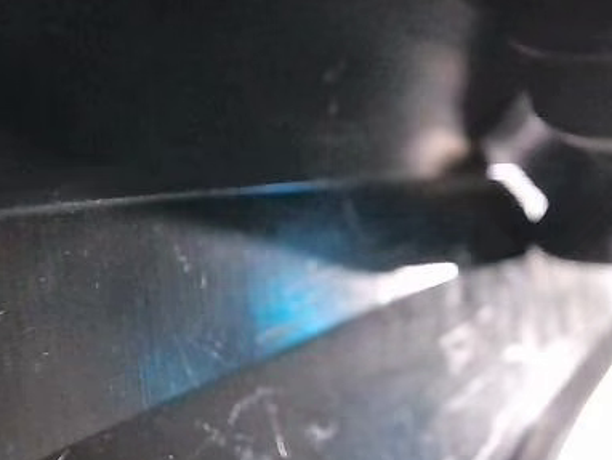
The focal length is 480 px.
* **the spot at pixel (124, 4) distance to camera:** 10.2 centimeters
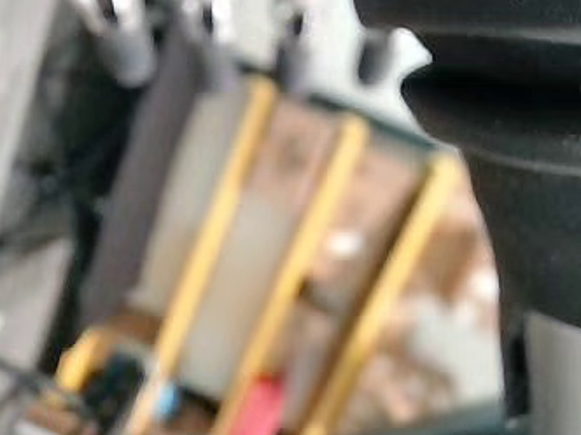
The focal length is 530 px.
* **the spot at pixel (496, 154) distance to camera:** 7.1 centimeters
